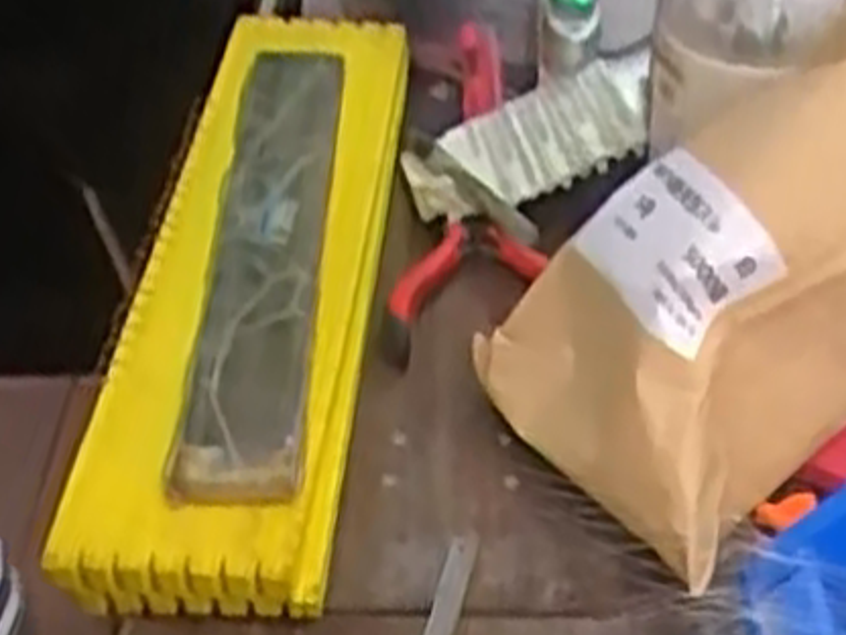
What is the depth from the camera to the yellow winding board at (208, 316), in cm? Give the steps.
Edges: (276, 16), (177, 616)
Physical span across the line of sight ≈ 24.5 cm
Apparent span = √((276 − 177)² + (616 − 16)²) = 608 px
Focal length ≈ 1460 px
Distance from the camera = focal length × physical span / apparent span = 1460 × 24.5 / 608 = 58.8 cm
